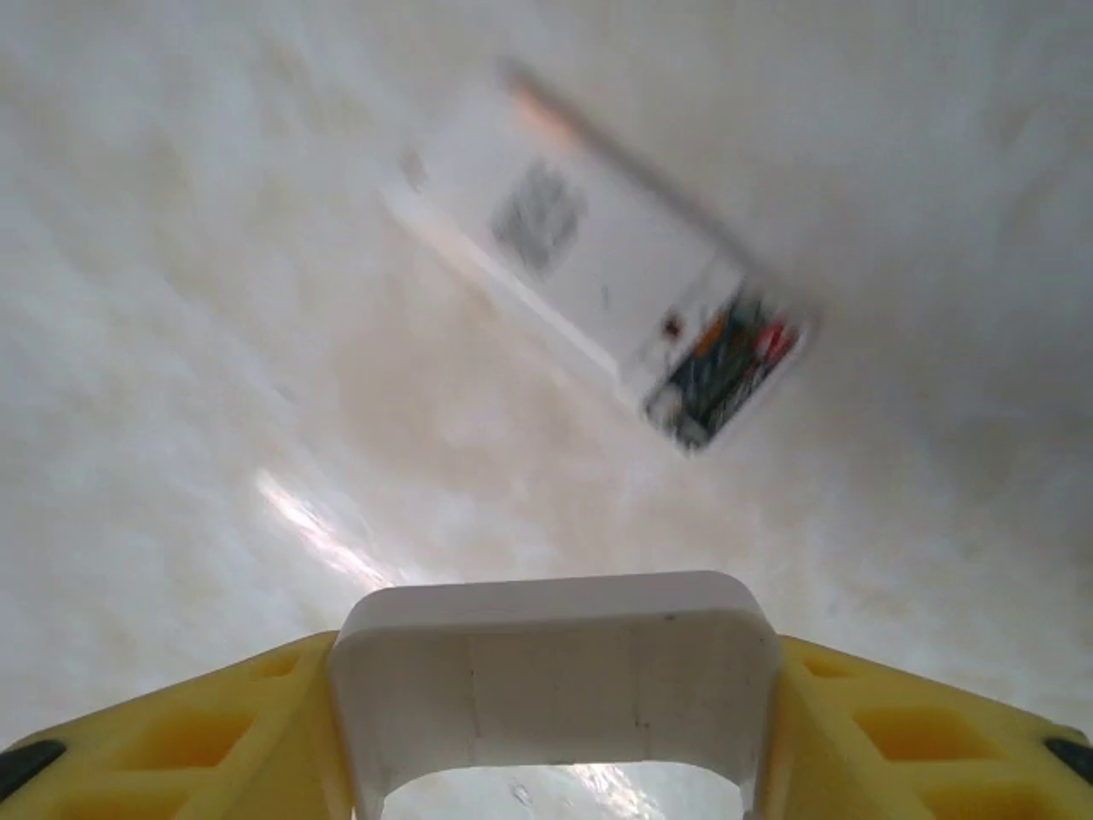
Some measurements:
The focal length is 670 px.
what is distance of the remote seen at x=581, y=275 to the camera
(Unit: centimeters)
19.3 cm
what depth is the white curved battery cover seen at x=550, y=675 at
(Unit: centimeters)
8.5 cm
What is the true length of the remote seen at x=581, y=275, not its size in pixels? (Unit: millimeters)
121 mm
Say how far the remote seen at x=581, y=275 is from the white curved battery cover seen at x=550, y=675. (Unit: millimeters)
131 mm
